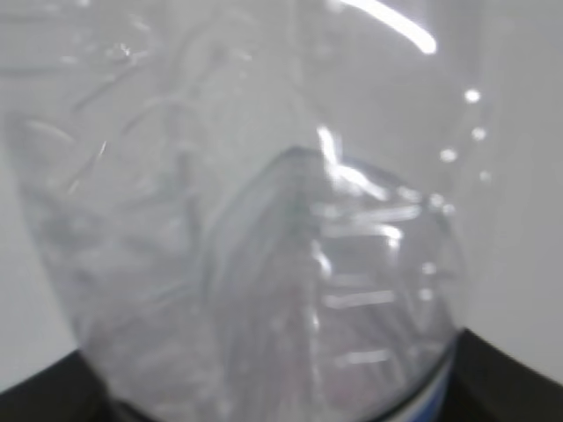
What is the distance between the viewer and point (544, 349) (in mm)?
213

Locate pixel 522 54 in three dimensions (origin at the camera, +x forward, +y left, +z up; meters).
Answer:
(0.262, -0.144, 0.085)

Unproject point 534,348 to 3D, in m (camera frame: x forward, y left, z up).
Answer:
(0.214, -0.123, -0.076)

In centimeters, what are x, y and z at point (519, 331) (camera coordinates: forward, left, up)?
(21.8, -11.8, -6.8)

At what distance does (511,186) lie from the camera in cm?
24.0

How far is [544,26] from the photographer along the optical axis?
0.867 feet

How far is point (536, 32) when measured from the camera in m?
0.264

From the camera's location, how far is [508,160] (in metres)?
0.245

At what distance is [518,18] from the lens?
0.269 m

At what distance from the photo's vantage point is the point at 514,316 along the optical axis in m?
0.220

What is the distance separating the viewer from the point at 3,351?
176 millimetres

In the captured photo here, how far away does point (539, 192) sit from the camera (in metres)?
0.236
